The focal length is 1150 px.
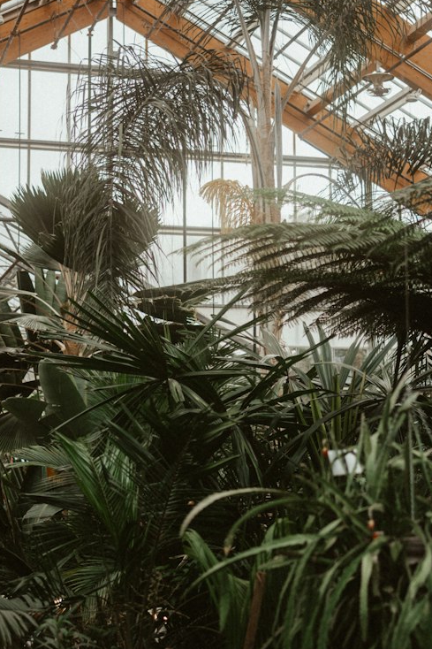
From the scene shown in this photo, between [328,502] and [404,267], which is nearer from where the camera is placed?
[328,502]

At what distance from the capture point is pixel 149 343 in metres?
3.39

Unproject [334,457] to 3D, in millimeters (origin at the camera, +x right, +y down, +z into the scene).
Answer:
(251, 282, 2424)

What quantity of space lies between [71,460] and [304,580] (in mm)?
1428

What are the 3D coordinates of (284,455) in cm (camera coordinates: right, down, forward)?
(20, 39, 343)

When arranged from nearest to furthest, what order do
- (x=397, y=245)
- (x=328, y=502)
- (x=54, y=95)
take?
(x=328, y=502), (x=397, y=245), (x=54, y=95)

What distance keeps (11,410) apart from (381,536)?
9.65 ft

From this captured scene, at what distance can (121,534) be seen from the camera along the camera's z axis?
3385mm

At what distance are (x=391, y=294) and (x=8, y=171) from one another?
11684 millimetres

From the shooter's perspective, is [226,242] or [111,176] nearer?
[226,242]

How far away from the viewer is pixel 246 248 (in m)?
3.99

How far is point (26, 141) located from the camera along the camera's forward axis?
1473 centimetres

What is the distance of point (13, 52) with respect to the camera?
570 inches

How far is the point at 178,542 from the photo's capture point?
3.62m

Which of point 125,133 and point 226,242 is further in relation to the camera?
point 125,133

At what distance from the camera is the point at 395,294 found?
3622 millimetres

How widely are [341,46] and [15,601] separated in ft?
9.75

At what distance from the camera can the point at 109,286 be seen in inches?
233

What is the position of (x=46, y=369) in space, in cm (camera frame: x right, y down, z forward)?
(-63, 17, 427)

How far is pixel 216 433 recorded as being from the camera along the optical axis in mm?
3338

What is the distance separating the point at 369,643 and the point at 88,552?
1497 millimetres

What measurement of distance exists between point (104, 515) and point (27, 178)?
37.9 ft

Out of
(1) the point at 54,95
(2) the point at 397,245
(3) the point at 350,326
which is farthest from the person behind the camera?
(1) the point at 54,95
